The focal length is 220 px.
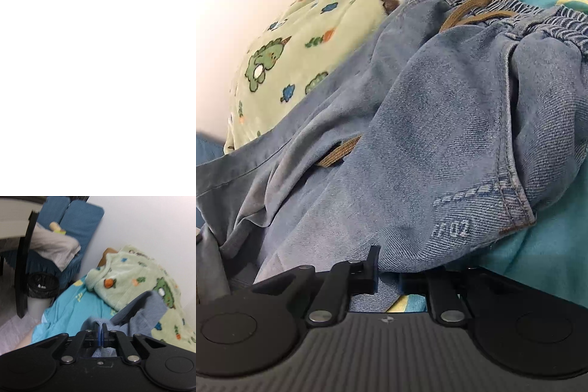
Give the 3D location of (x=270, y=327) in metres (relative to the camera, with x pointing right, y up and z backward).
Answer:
(-0.032, -0.035, -0.046)

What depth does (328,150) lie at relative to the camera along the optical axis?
24.5 centimetres

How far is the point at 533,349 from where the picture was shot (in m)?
0.037

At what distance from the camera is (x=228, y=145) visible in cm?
64.0

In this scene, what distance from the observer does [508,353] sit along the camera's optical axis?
0.038 meters

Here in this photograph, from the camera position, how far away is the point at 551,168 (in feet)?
0.242

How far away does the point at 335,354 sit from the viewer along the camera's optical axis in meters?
0.041

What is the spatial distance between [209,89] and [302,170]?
1089mm

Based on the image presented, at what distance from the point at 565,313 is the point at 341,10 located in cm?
60.2

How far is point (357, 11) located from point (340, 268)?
47.4cm

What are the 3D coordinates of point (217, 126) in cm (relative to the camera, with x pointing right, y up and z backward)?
(-95.7, 38.4, -91.5)

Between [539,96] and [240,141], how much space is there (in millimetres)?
729

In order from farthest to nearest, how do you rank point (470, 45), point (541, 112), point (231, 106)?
point (231, 106) > point (470, 45) > point (541, 112)

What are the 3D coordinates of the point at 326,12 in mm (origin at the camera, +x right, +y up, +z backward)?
(-169, 481, -426)

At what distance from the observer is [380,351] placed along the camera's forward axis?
4.3 centimetres

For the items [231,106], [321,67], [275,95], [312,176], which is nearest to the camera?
[312,176]

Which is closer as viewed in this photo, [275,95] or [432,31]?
[432,31]

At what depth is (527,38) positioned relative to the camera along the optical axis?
0.272ft

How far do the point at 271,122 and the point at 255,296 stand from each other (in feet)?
1.816

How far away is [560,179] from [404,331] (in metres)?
0.082

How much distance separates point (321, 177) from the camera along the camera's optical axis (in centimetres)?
26.2

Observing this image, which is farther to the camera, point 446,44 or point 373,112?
point 373,112

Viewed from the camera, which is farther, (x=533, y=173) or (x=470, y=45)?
(x=470, y=45)
